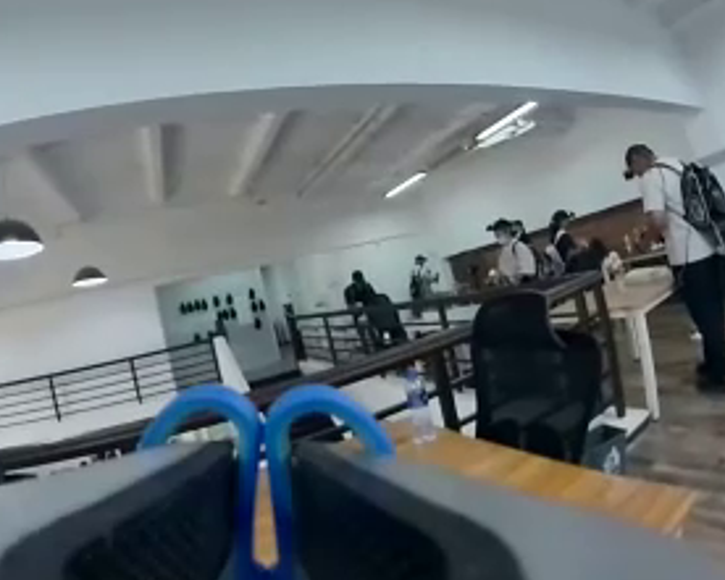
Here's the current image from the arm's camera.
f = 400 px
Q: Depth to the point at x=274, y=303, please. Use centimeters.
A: 665.6 centimeters
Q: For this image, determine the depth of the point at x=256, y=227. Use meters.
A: 6.274 meters
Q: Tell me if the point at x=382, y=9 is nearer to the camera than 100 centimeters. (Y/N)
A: N
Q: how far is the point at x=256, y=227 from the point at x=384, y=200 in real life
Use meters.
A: 2.387 meters
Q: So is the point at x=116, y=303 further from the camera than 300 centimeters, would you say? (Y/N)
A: Y
